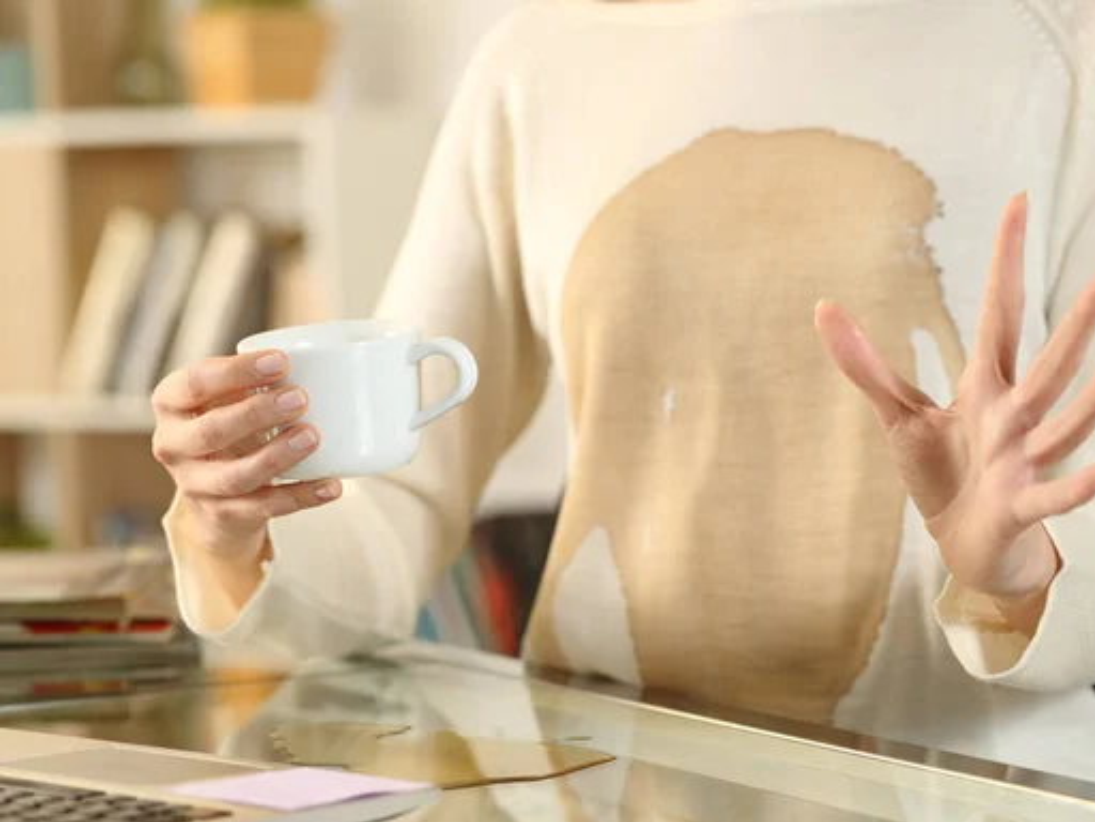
If I drew a straight line from the flower pot @ [255, 56] to the book @ [159, 305], how long would it be (meters)?
0.29 m
What's the z-distance of the white coffee cup from the camera (meters)?
1.27 m
How far does the book @ [159, 305] lie from the point of view of this shot (meters)?
3.17 m
Could you estimate how far point [604, 148] is from the camera (meters)?
1.56 m
What's the camera's distance to the pink sticky note (meters)?
1.12 m
Is the flower pot further away from the camera than point [997, 412]? Answer yes or no.
yes
